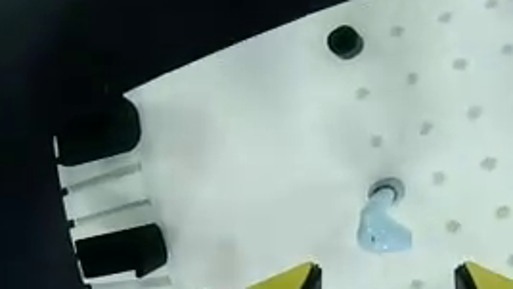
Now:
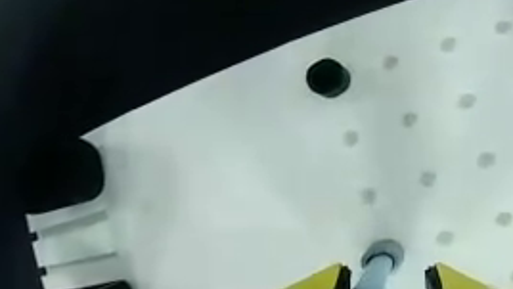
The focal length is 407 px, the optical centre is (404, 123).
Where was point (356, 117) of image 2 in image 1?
[367, 76]
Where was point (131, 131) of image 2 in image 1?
[167, 89]
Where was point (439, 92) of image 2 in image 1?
[436, 56]
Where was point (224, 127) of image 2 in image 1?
[253, 84]
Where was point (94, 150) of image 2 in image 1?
[133, 107]
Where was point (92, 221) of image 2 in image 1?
[125, 172]
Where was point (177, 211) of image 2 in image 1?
[207, 158]
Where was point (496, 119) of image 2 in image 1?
[483, 79]
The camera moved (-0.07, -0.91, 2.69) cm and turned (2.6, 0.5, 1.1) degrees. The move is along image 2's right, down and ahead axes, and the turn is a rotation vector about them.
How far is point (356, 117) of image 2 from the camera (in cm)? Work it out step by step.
In image 1: (367, 76)
Lens distortion: small
Corrected for the turn = (367, 76) rotated by (-2.6, -0.5, -1.1) degrees = (363, 95)
Disparity in y = 95 - 117 = -22 px
Pixels from centre = 95 - 123 = -28 px
Depth = (focal length × move down - pixels from centre × move ahead) / disparity = (407 × (-0.91) - (-28) × 2.69) / (-22) = (-370.37 - (-75.32)) / (-22) = -295.05 / (-22) = 13.4 cm
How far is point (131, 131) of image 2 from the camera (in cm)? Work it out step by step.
In image 1: (167, 89)
Lens distortion: too large to triangulate
Depth ≈ 14.3 cm
